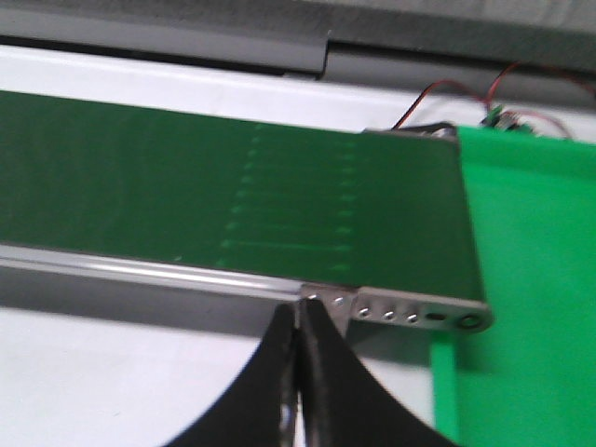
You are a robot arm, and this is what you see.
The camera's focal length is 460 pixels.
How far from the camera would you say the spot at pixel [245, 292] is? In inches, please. roughly 11.0 in
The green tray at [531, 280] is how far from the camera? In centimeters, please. roughly 36.3 cm
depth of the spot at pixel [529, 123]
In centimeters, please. roughly 51.3 cm
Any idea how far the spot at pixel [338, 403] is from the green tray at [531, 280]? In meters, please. roughly 0.344 m
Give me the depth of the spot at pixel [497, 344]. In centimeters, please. roughly 32.3 cm
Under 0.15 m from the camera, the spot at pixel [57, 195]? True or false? false
